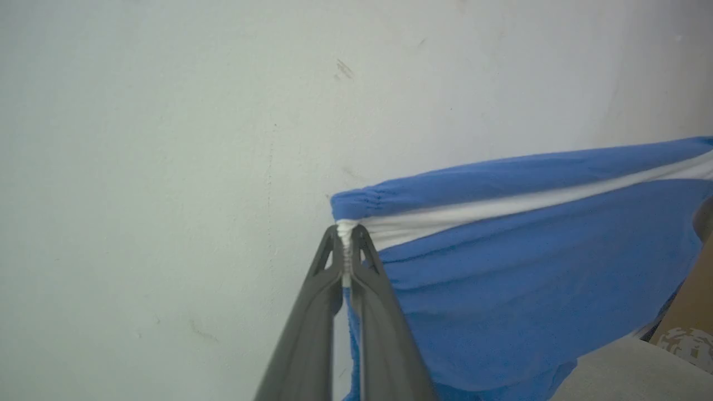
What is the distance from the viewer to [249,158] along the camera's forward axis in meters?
0.202

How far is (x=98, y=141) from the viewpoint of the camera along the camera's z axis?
160mm

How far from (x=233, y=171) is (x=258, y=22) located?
0.339ft

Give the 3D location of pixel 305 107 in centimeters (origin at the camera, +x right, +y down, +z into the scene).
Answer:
(-3.9, -8.1, 20.9)

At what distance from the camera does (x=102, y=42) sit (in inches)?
6.17

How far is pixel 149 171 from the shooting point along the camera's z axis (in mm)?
175

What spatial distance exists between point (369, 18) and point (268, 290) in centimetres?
23.0

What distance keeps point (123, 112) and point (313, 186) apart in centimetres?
13.1

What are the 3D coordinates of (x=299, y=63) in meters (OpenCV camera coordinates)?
(-0.041, -0.110, 0.199)

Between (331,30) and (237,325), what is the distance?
0.815ft

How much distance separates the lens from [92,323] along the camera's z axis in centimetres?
18.7

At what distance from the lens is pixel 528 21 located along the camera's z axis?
260 mm

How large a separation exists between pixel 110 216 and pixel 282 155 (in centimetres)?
12.0

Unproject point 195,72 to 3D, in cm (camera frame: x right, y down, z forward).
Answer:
(-10.8, -9.4, 18.0)

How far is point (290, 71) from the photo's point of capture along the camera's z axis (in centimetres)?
19.9

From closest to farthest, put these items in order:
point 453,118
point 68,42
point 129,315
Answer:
point 68,42
point 129,315
point 453,118

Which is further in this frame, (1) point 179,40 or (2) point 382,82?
(2) point 382,82

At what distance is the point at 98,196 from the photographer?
16.7 cm

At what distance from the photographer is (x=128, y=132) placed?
16.4 cm

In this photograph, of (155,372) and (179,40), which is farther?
(155,372)

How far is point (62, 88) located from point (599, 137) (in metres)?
0.538

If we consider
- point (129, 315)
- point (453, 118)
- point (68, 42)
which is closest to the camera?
point (68, 42)
